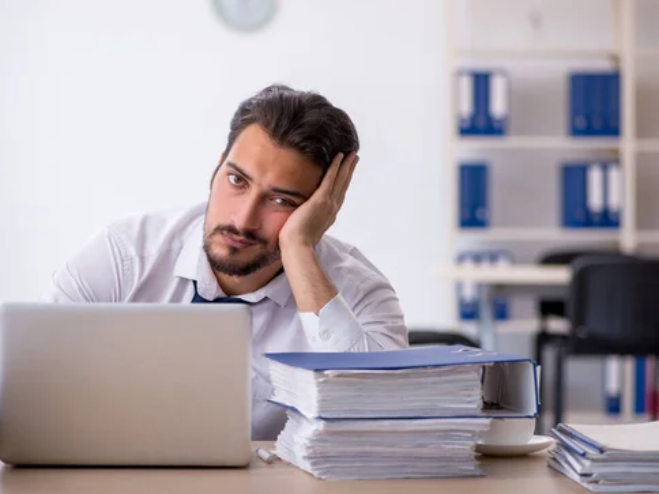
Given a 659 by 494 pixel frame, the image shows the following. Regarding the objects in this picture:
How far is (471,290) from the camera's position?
5.30 meters

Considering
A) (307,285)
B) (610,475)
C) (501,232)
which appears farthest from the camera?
(501,232)

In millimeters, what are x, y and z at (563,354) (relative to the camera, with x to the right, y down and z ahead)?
(890, 410, 4297)

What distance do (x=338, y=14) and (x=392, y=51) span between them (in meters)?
0.32

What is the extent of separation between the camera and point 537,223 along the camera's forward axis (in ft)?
18.4

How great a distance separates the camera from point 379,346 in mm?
1825

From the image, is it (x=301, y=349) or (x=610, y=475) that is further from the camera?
(x=301, y=349)

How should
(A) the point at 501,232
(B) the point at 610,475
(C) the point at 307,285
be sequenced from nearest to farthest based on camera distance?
(B) the point at 610,475 → (C) the point at 307,285 → (A) the point at 501,232

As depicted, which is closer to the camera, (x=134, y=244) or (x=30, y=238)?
(x=134, y=244)

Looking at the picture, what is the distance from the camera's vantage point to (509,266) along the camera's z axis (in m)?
5.29

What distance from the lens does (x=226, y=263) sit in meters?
1.88

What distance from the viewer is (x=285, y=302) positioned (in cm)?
195

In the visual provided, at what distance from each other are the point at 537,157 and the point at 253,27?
154cm

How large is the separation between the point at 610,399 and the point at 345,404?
4.25 meters

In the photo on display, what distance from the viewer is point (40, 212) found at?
5430 millimetres

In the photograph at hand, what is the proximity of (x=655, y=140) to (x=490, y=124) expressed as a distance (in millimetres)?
849

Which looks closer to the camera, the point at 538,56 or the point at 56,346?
the point at 56,346

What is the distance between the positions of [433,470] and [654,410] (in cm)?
418

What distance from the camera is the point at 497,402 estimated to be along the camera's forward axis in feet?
4.66

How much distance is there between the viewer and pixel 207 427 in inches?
49.9

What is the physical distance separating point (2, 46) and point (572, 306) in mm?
3033

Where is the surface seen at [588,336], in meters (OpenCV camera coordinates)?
(0.99, 0.34, 4.30)

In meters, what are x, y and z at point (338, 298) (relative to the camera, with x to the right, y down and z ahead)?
(0.01, 0.08, 1.75)
